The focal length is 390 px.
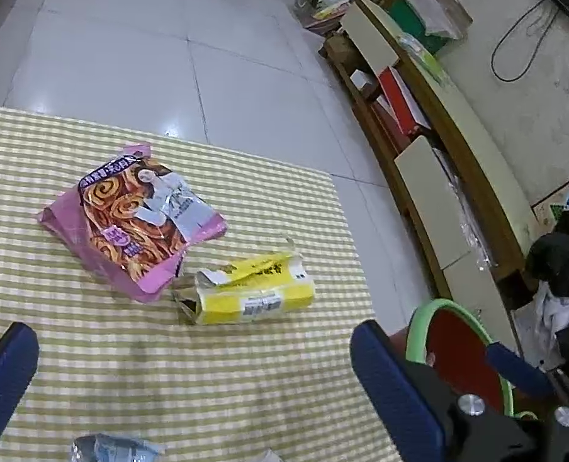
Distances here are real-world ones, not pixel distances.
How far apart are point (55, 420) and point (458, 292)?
128.8cm

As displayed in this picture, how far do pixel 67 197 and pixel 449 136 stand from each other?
1352 millimetres

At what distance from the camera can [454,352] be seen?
21.04 inches

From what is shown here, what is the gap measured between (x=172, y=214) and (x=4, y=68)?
995 millimetres

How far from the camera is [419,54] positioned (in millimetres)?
1464

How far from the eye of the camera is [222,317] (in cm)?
28.4

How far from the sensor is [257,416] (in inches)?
11.36

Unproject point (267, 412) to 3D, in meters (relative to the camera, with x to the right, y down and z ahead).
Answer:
(-0.008, 0.149, 0.296)

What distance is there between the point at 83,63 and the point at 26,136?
91.2 cm

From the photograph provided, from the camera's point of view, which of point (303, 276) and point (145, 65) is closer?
point (303, 276)

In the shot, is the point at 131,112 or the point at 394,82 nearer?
the point at 131,112

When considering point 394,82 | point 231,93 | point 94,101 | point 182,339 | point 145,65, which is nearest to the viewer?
point 182,339

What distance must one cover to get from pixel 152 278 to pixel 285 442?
180 mm

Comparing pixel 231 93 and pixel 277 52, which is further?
pixel 277 52

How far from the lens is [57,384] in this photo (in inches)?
8.41

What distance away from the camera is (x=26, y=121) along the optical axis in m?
0.295

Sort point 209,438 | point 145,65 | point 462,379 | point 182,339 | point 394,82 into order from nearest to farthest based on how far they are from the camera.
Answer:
point 209,438, point 182,339, point 462,379, point 145,65, point 394,82

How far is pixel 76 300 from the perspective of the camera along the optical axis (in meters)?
0.251

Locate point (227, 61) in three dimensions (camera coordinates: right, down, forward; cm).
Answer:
(-20.4, -67.4, 142.8)

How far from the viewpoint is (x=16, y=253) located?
0.780 ft

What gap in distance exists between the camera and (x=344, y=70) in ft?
5.887

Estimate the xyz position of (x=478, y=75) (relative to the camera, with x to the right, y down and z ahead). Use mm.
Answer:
(965, -704, 1579)

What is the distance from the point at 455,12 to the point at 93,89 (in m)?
1.763
